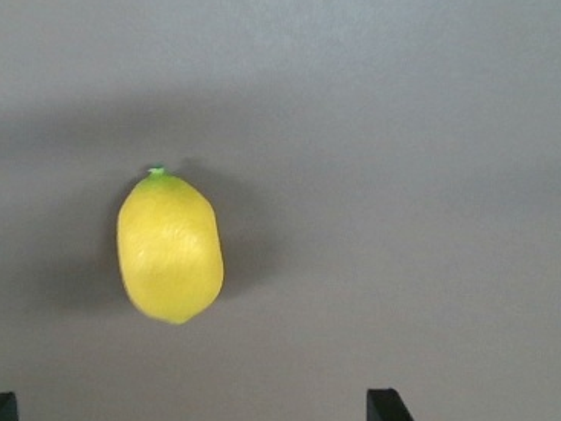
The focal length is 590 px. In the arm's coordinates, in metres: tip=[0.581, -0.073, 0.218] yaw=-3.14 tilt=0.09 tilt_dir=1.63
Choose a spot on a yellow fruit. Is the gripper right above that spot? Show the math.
Yellow fruit: at (170, 253)
Where the gripper would land: (209, 223)
Offset right in the image ≈ -0.022 m
Offset up in the image ≈ -0.013 m
Image right, in the arm's axes = (cos(yaw), sin(yaw)) = (cos(-3.14), sin(-3.14)) = (-1.000, -0.002)
Image up, in the arm's axes = (-sin(yaw), cos(yaw)) = (0.002, -1.000)
Move = offset right × image right + offset up × image up = -0.022 × (-1.000, -0.002) + (-0.013) × (0.002, -1.000) = (0.022, 0.013) m
Goal = tip + move = (0.581, -0.073) + (0.022, 0.013) = (0.603, -0.060) m
Distance to move = √(0.022² + 0.013²) = 0.026 m
Lined up (within 0.02 m)? 0.026 ≥ 0.02, so no
